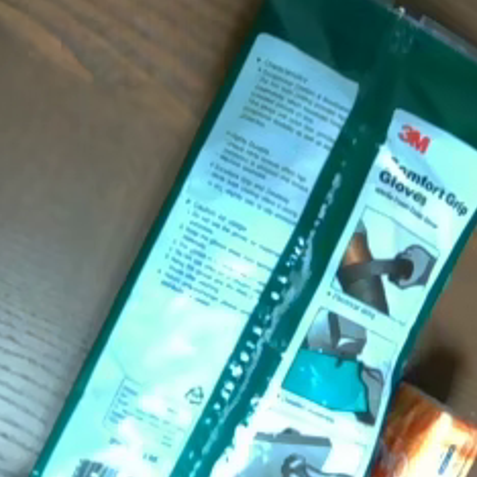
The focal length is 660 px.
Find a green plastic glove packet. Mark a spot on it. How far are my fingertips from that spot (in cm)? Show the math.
Where the fingertips would meet: pixel (222, 426), depth ≈ 9.5 cm
Green plastic glove packet: pixel (204, 463), depth ≈ 28.1 cm
Ahead = object depth - fingertip depth = 28.1 - 9.5 = 18.6 cm
Right of the fingertips ≈ -0.9 cm
Down from the fingertips ≈ 8.2 cm
Distance = sqrt(ahead^2 + right^2 + down^2) = sqrt(18.6^2 + (-0.9)^2 + 8.2^2) = 20.3 cm
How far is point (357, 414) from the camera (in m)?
0.289
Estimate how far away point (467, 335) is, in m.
0.341
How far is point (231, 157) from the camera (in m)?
0.284
